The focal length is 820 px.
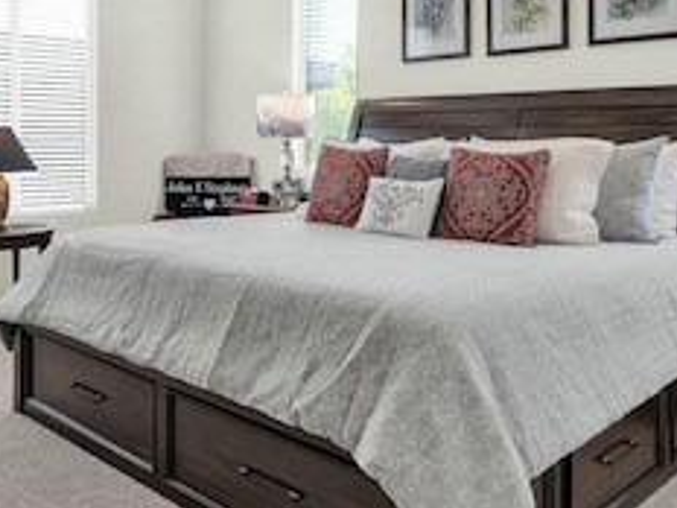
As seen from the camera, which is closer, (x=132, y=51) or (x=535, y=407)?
(x=535, y=407)

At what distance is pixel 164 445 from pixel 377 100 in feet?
9.26

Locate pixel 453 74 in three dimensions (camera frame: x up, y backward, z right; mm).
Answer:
(1024, -4610, 627)

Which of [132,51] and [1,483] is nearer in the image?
[1,483]

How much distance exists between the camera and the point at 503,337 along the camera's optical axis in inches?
82.1

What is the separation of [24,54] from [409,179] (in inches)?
116

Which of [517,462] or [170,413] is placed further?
[170,413]

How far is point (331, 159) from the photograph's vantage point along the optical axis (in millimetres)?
3929

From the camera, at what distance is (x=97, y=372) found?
2.92 m

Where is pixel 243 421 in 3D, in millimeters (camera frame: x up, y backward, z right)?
(-460, -2377, -280)

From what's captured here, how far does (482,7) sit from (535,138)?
2.79 ft

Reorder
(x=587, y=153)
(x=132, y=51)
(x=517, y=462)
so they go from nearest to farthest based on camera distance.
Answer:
1. (x=517, y=462)
2. (x=587, y=153)
3. (x=132, y=51)

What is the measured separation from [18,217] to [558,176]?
138 inches

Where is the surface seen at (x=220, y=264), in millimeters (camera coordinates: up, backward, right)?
(-22, -2601, -385)

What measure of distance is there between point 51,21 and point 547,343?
4.25 meters

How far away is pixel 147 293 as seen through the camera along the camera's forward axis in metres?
2.71

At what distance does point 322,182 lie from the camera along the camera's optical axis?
386cm

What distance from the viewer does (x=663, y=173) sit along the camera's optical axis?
138 inches

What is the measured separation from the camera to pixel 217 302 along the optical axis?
2474 millimetres

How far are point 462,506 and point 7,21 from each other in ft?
14.4

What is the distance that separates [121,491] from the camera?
2675 millimetres

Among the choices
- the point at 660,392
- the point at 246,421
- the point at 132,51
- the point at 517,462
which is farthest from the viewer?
the point at 132,51

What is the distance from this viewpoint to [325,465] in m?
2.17
